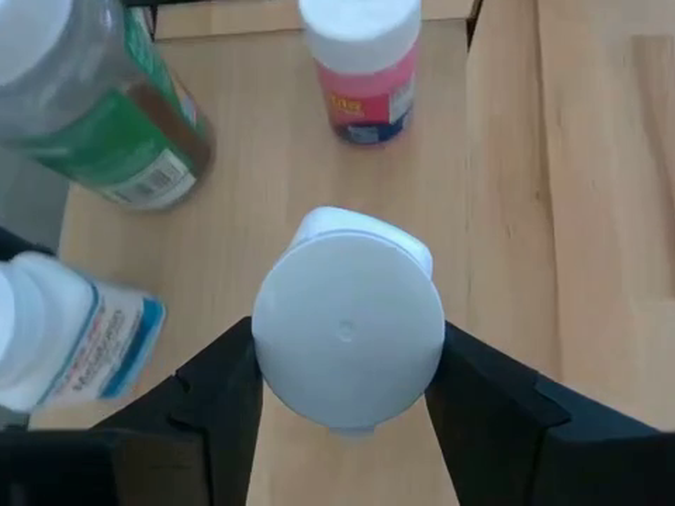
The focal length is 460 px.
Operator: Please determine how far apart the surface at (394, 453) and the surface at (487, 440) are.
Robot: 11.6 centimeters.
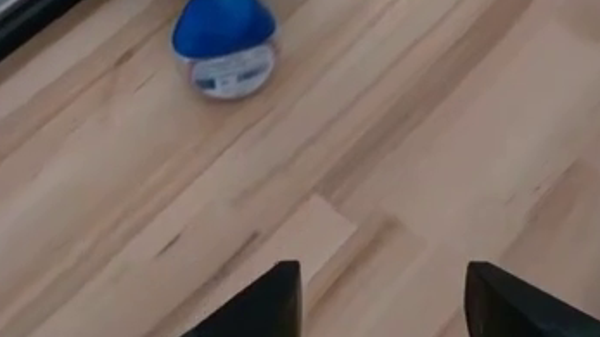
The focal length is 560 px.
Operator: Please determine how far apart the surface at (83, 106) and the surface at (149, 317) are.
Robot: 17.2 centimeters.
